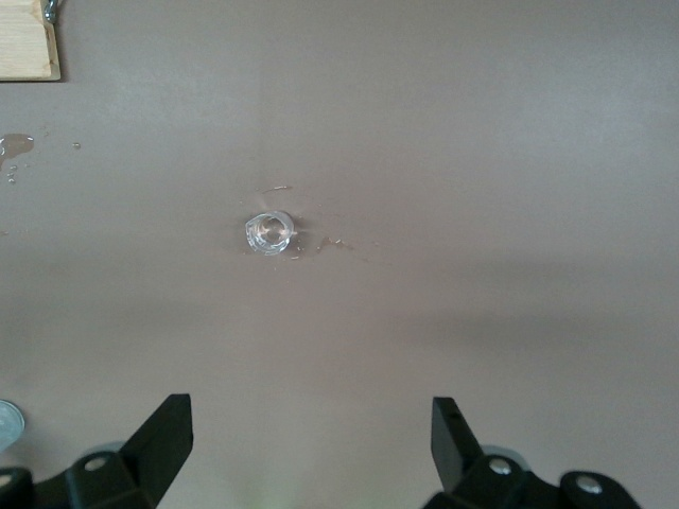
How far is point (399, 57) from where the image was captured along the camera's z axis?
478 mm

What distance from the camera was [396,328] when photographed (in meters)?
0.553

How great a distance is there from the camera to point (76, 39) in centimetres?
47.9

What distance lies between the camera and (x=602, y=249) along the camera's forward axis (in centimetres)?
52.4

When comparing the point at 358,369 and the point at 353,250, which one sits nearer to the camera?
the point at 353,250

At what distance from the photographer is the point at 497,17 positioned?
0.466m

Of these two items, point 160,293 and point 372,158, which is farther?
point 160,293

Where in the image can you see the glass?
(267, 232)

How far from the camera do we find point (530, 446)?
23.24 inches

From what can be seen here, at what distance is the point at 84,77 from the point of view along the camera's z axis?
48.9cm

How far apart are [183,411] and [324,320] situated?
41.1cm

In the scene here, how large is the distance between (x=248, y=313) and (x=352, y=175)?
0.751 ft

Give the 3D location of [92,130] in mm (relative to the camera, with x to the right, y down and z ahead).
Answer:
(-308, -155, 503)

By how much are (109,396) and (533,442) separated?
614 mm

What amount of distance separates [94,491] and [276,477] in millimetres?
589

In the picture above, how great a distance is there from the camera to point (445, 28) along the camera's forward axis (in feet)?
1.541

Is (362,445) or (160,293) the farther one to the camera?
(362,445)

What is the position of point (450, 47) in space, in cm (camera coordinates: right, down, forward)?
(12.6, -24.3, 47.4)
